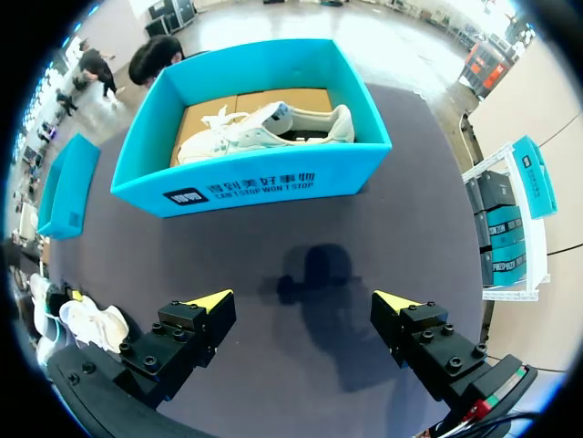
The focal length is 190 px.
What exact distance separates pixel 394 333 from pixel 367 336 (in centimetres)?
24.0

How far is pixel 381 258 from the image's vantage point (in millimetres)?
299

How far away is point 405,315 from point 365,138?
231 mm

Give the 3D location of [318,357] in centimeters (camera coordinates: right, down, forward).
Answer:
(2.3, 21.6, 25.9)

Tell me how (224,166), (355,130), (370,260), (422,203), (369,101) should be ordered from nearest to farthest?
1. (224,166)
2. (369,101)
3. (355,130)
4. (370,260)
5. (422,203)

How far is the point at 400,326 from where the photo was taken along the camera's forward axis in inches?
2.91

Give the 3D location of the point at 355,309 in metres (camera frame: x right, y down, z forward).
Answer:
(0.082, 0.137, 0.280)

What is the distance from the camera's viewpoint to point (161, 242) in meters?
0.29

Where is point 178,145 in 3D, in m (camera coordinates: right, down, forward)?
(-0.273, -0.170, 0.323)

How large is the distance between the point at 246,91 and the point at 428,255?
52.2 cm

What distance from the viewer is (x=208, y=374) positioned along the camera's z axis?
0.777 feet

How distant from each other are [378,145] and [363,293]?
0.22m

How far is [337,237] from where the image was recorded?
30.3 cm

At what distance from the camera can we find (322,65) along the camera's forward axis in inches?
11.94

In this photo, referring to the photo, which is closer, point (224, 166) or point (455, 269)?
point (224, 166)

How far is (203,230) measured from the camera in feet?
0.97

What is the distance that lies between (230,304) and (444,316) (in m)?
0.12

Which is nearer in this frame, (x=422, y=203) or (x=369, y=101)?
(x=369, y=101)

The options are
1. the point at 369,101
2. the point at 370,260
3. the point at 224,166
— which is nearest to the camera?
the point at 224,166

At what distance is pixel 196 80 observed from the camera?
282mm

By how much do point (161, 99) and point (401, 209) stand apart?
20.73 inches

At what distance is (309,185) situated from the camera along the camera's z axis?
26.2cm

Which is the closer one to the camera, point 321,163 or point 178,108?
point 321,163
